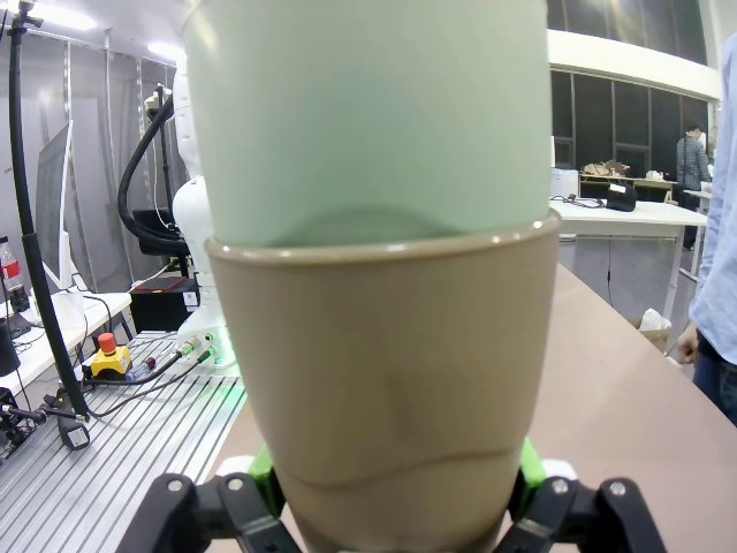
The image puts the surface at x=108, y=177 at a depth of three hundred forty-four centimetres.
The camera is separated from the surface at x=46, y=356 by sixty-seven centimetres.
The camera sees the surface at x=590, y=277 at a depth of three hundred fifty-one centimetres.
Of the two, the surface at x=52, y=345 and the surface at x=63, y=280, the farther is the surface at x=63, y=280.
The surface at x=590, y=277 and the surface at x=52, y=345 are three hundred ninety-six centimetres apart.
